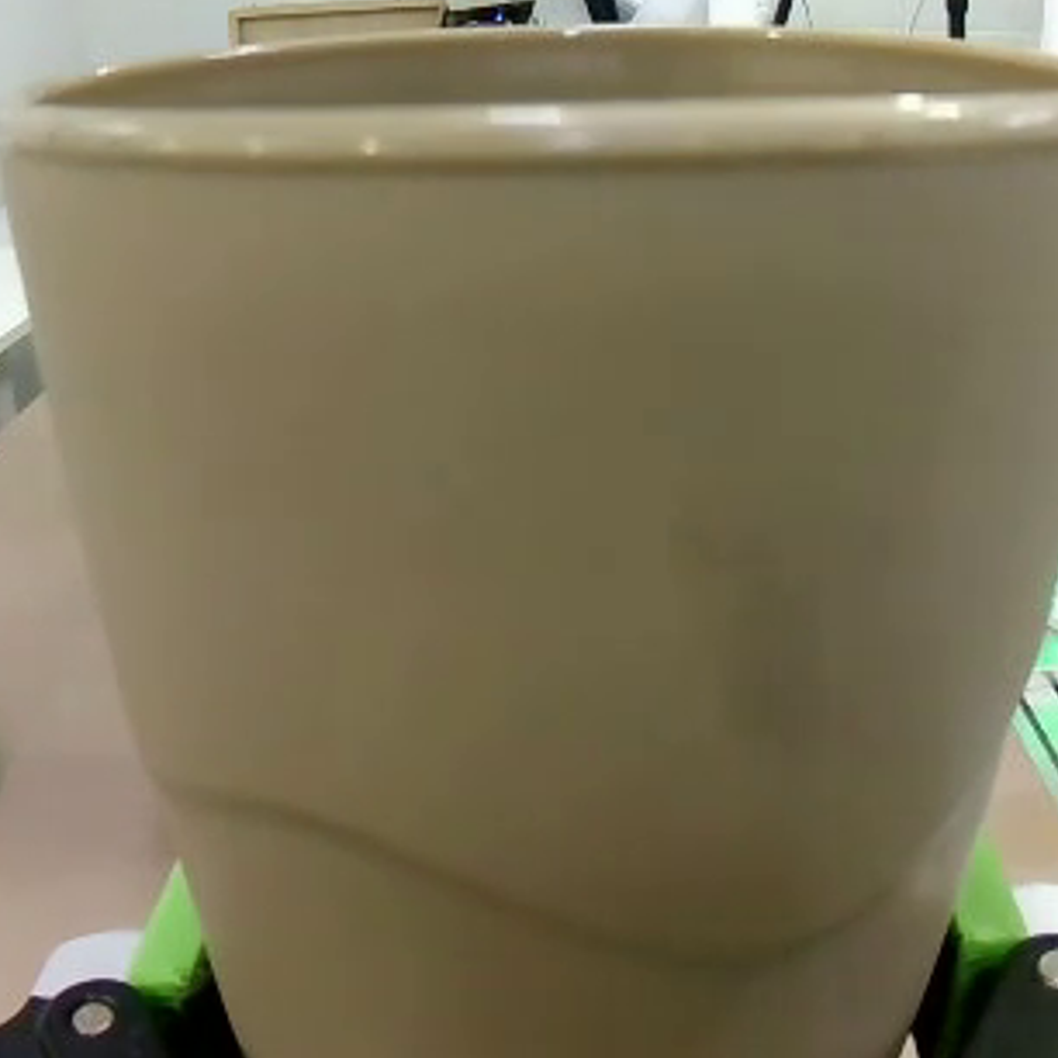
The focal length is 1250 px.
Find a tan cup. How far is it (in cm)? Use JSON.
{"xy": [575, 416], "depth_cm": 6.3}
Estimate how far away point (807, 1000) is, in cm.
8.8
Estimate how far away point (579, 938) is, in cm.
8.0
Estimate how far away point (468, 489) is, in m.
0.07
